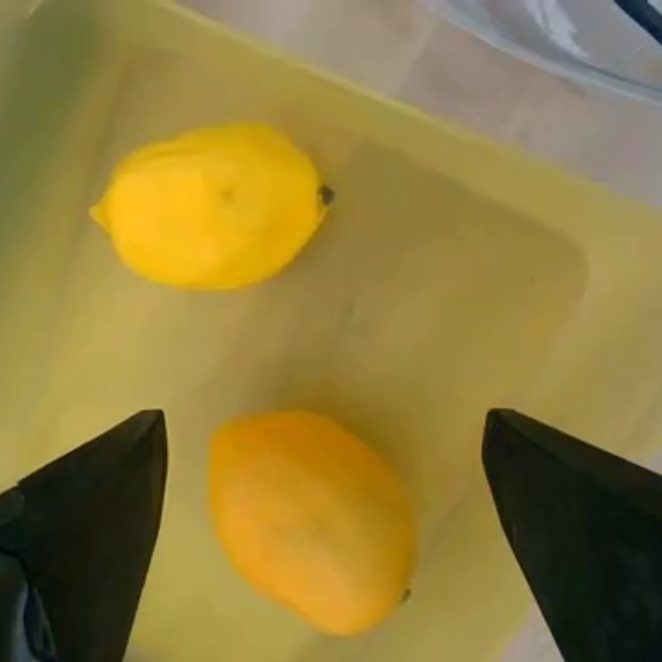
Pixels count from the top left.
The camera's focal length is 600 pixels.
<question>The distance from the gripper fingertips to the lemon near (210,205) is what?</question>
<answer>7.8 cm</answer>
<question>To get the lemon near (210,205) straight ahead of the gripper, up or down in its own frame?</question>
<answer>up</answer>
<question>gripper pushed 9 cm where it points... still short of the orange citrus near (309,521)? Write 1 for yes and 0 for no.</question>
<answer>0</answer>
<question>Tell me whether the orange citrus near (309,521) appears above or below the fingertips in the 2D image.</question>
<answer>below</answer>
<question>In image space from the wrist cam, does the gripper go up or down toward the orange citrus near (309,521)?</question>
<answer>down</answer>
